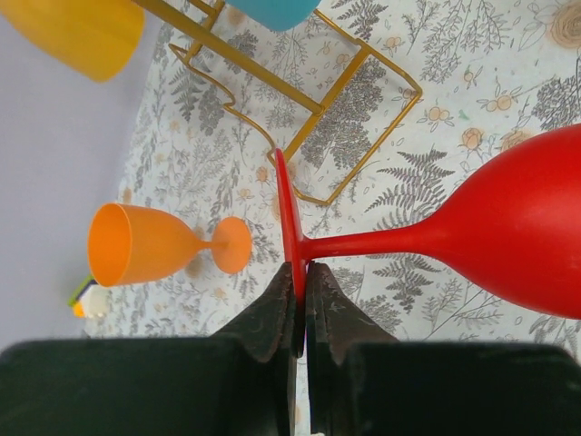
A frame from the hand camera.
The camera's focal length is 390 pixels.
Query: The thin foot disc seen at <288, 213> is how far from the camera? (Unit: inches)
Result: Its depth is about 5.3 inches.
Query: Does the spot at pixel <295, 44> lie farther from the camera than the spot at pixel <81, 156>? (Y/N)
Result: N
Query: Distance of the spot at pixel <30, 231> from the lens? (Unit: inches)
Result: It's roughly 25.3 inches from the lens.
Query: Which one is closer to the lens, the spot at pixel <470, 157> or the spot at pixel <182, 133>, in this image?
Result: The spot at pixel <470, 157> is nearer the lens.
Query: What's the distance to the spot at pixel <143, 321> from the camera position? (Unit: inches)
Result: That's 25.0 inches.
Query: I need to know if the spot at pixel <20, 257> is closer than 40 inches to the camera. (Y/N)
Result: Y
